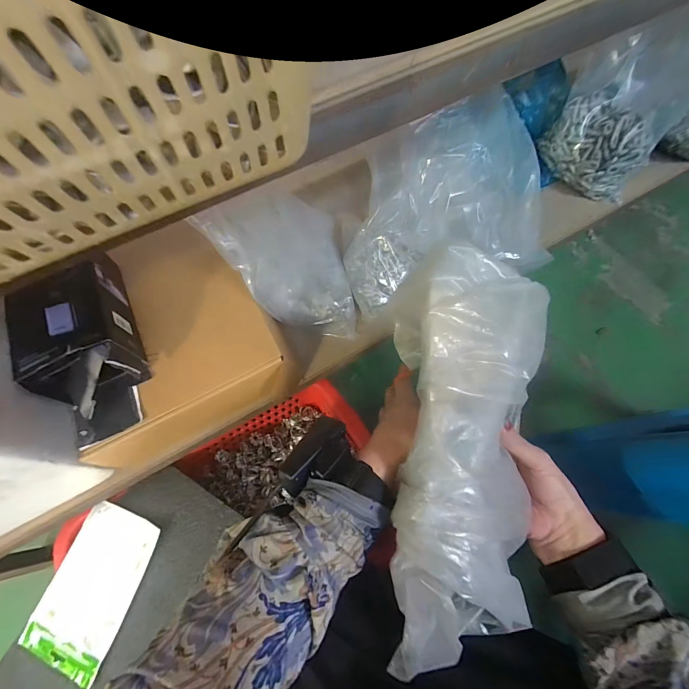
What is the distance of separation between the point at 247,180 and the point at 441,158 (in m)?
0.44

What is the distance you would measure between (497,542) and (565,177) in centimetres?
66.3

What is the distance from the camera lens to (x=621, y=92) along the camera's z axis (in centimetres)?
54.4

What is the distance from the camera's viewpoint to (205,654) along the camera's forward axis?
191mm

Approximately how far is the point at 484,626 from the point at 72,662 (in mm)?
492

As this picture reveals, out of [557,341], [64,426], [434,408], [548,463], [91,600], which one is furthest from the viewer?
[557,341]

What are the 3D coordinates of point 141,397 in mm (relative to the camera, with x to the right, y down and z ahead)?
(-250, 65, 413)

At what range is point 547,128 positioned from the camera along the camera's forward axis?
0.66 metres

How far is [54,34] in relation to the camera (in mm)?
69

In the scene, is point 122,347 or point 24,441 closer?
point 24,441

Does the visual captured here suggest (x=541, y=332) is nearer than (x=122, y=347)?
Yes

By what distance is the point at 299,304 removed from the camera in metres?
0.51

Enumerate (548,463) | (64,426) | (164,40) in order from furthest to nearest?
(64,426) > (548,463) > (164,40)

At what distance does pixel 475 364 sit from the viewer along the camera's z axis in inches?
10.56

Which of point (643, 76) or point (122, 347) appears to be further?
point (643, 76)

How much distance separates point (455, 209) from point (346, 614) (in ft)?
1.83

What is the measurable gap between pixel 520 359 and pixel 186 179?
0.893 feet

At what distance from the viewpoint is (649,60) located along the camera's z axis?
51.1cm

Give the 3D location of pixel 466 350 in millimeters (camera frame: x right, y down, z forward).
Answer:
(98, 5, 270)

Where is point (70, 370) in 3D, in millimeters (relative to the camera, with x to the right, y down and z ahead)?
(-288, 28, 354)

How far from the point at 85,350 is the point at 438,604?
0.40 meters

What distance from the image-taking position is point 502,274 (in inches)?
11.57

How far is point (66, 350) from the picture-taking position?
356mm
